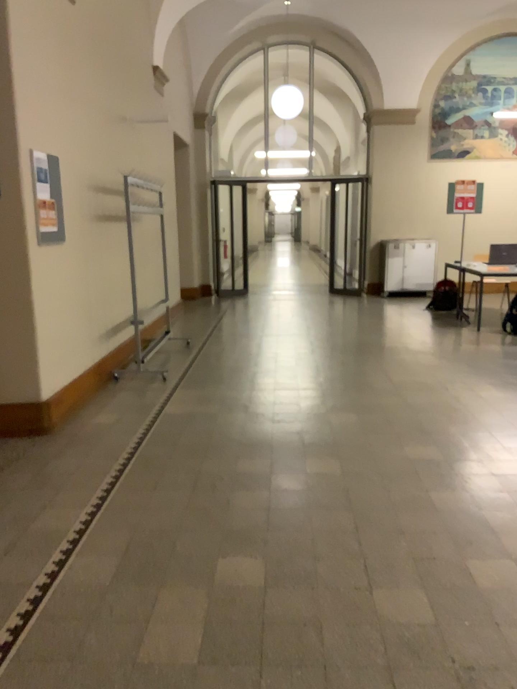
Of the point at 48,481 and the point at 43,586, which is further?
the point at 48,481

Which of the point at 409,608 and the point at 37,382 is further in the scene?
the point at 37,382

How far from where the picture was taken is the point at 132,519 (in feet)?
8.81

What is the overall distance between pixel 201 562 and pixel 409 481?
4.09ft

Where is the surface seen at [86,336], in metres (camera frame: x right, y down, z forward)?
(-1.36, 0.00, 4.57)

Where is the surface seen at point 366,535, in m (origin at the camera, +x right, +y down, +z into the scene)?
(0.48, 0.87, 2.53)

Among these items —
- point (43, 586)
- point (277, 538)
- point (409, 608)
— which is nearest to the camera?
point (409, 608)

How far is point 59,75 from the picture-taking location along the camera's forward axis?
4031 mm

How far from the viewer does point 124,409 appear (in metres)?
4.27

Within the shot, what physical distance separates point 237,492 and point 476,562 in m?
1.17

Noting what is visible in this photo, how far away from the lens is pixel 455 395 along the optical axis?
444cm

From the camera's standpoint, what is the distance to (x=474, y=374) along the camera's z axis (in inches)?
196

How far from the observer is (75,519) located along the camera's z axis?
2686mm

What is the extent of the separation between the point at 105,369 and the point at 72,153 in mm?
1756

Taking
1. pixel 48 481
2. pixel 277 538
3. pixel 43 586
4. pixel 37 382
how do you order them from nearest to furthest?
pixel 43 586, pixel 277 538, pixel 48 481, pixel 37 382

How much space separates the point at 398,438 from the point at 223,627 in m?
1.97

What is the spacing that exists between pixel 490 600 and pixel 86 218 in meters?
3.79

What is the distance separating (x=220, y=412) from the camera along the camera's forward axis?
165 inches

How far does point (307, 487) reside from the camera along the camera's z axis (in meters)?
2.99

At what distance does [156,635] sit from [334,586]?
675mm

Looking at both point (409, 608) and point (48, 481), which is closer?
point (409, 608)

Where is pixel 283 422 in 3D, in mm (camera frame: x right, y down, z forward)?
(174, 588, 3961)

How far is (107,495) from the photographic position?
2.92 m
